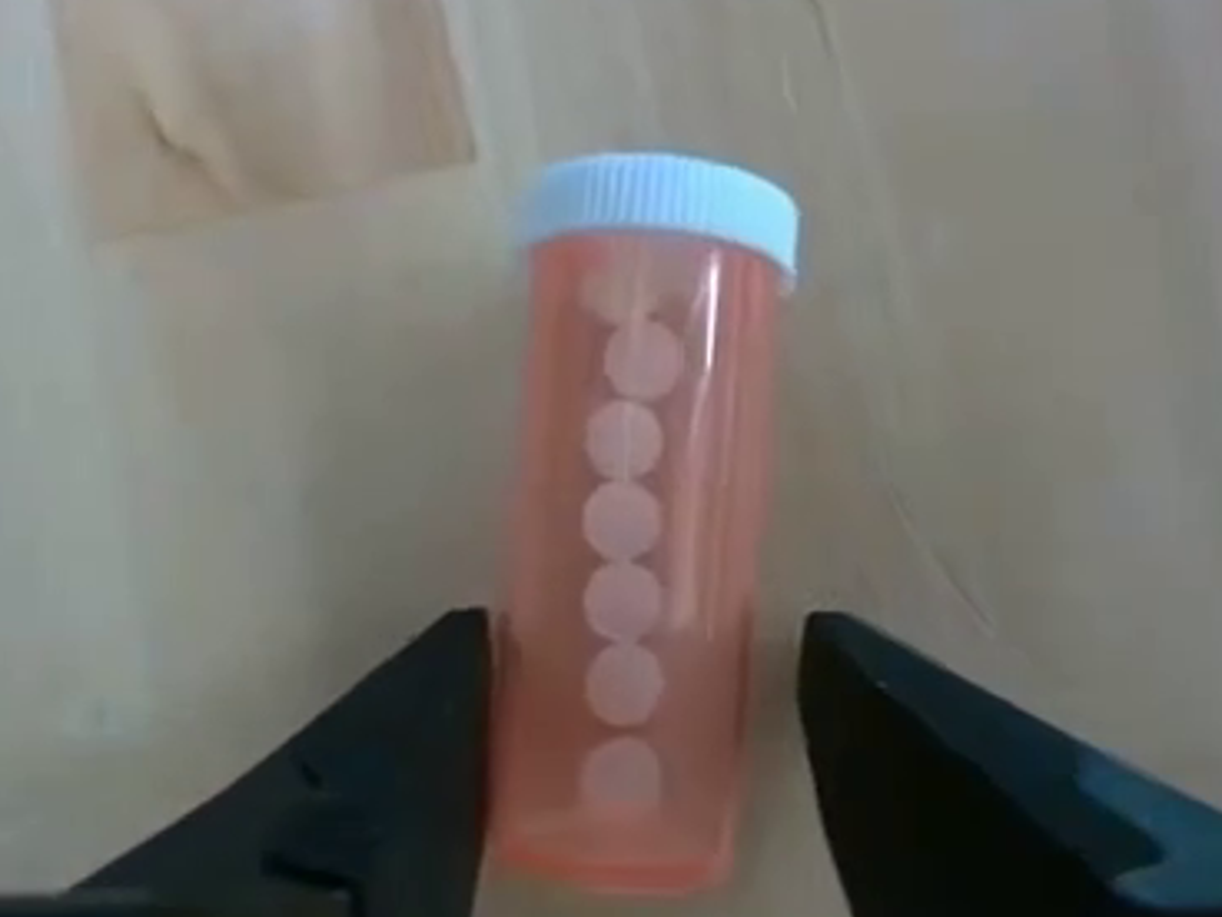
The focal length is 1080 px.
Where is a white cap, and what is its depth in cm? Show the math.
Pixel: (675, 194)
Edge pixels: (528, 193), (798, 223)
Span in the image = √((798 − 528)² + (223 − 193)²) = 272 px
Physical span ≈ 2.5 cm
Depth = focal length × physical span / span in the image = 1080 × 2.5 / 272 = 9.9 cm
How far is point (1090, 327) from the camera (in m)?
0.112
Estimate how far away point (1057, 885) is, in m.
0.065
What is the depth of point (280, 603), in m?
0.106
